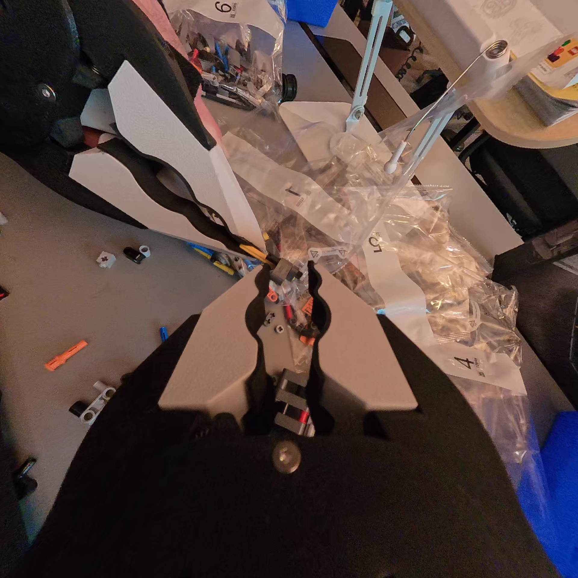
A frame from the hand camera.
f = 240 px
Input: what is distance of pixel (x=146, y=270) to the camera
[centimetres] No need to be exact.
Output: 21 cm
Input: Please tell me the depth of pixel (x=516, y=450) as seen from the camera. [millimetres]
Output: 218 mm
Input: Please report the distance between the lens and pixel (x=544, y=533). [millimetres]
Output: 197 mm
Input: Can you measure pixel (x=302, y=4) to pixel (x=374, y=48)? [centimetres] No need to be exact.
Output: 28 cm
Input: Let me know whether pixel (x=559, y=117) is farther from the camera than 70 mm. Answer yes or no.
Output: Yes
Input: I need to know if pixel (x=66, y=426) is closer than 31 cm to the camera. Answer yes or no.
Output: Yes
